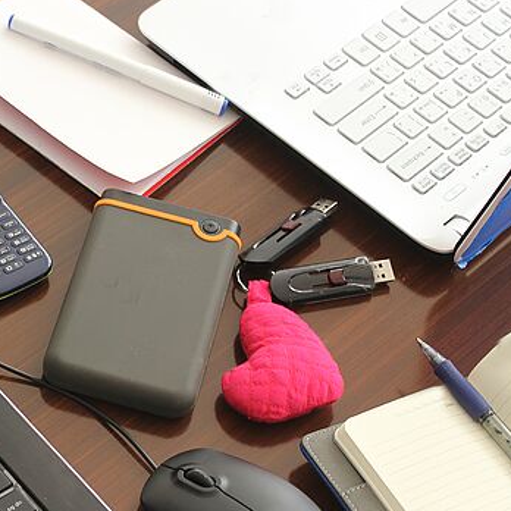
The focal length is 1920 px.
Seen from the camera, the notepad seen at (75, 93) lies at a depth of 1.02 metres.
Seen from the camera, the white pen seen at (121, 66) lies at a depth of 1.02 metres.
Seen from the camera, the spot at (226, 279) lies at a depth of 0.95 metres.
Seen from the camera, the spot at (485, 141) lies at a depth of 1.00 metres.
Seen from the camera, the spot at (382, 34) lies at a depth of 1.04 metres.
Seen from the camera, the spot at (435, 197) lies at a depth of 0.98 metres.
